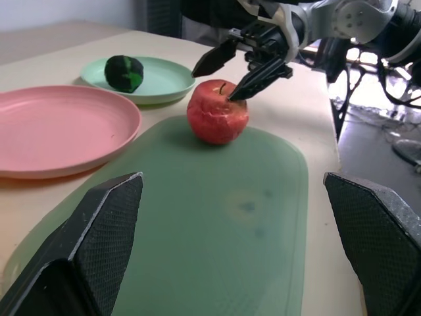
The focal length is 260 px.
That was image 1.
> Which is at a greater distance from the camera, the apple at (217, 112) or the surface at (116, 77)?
surface at (116, 77)
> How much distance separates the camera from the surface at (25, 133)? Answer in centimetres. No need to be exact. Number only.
30
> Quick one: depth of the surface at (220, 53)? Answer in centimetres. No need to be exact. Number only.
34
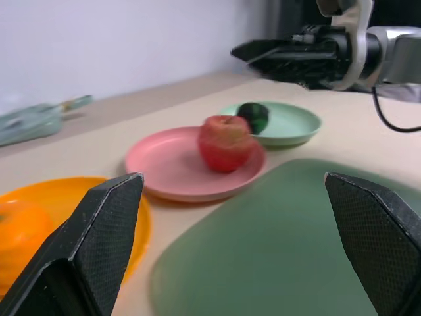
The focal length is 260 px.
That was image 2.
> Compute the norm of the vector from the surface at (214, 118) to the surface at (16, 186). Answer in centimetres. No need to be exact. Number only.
27
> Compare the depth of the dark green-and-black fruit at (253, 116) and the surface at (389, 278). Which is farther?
dark green-and-black fruit at (253, 116)
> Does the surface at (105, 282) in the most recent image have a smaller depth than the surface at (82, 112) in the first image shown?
yes
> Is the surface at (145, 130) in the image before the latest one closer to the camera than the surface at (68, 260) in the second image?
no
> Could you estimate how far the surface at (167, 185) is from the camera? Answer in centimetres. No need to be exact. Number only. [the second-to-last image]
26
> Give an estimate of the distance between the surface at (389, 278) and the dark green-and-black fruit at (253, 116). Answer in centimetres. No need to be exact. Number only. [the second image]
39
